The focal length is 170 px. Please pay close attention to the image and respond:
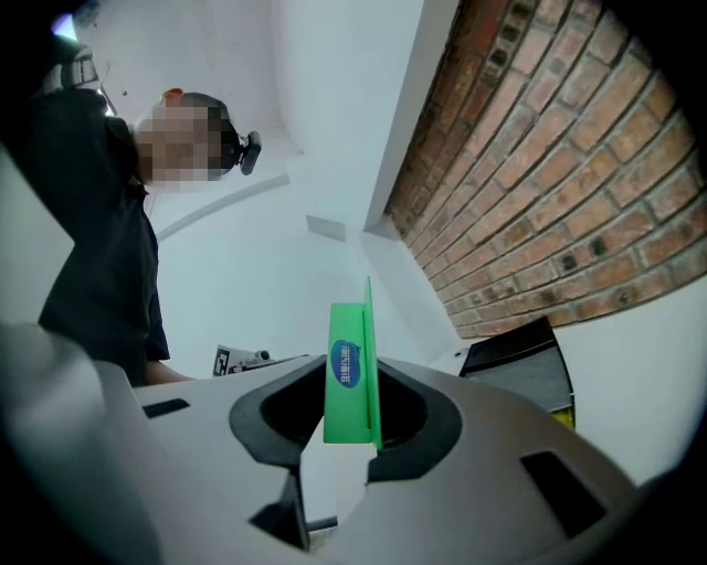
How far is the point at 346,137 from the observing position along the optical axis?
54.7cm

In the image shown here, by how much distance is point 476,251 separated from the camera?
436mm

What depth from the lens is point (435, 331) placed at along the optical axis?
2.121 ft

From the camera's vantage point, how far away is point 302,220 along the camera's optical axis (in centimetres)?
100.1

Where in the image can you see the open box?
(519, 359)

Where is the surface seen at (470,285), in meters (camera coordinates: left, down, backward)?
(-0.420, 0.034, -0.504)

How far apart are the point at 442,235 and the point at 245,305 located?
37.54 inches

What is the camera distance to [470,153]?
32.4 cm

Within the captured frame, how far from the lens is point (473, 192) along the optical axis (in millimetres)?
372

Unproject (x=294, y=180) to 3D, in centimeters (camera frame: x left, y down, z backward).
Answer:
(37.1, -64.5, -100.7)

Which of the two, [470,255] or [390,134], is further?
[470,255]

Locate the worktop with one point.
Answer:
(641,332)

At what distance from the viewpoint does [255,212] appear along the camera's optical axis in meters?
1.008

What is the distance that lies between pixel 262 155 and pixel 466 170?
1.595m

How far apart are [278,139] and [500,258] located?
6.413ft

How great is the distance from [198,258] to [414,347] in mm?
1318

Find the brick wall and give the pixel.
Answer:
[552,167]

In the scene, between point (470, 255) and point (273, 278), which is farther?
point (273, 278)

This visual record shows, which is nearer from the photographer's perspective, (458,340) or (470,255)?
(470,255)

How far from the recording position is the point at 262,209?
1.021 meters
